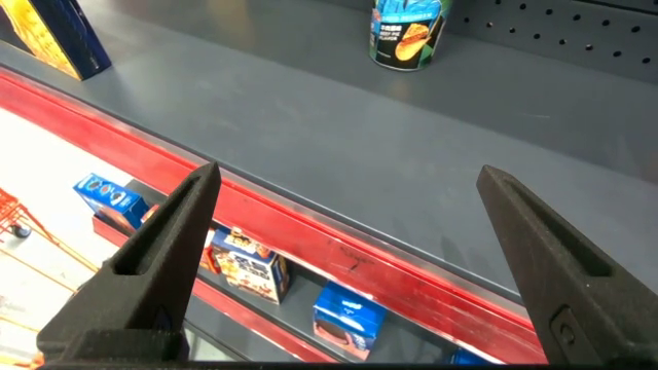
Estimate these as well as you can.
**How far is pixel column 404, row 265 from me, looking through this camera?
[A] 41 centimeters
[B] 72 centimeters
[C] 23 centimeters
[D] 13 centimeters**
[C] 23 centimeters

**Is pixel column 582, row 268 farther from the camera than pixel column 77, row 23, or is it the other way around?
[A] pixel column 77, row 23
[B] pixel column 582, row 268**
[A] pixel column 77, row 23

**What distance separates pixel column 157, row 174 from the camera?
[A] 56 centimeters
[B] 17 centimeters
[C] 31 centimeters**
[C] 31 centimeters

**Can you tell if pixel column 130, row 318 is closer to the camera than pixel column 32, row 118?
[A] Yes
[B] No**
[A] Yes

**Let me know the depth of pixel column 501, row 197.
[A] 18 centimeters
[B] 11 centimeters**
[B] 11 centimeters

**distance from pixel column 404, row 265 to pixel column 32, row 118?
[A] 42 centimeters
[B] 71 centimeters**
[A] 42 centimeters

